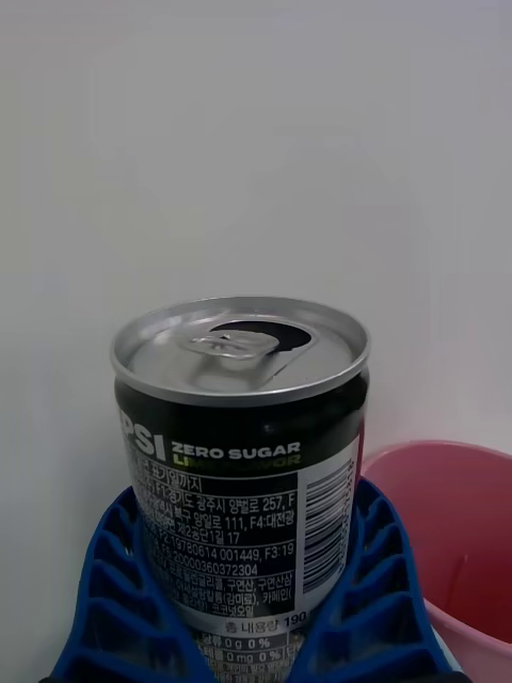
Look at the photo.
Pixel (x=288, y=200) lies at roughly 198 millimetres from the camera.
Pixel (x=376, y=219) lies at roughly 233 millimetres from the camera.
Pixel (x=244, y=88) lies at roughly 175 millimetres from the camera.
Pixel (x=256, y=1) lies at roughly 168 millimetres from the camera.
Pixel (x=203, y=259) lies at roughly 185 millimetres from the camera.
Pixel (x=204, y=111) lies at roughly 171 millimetres from the camera.
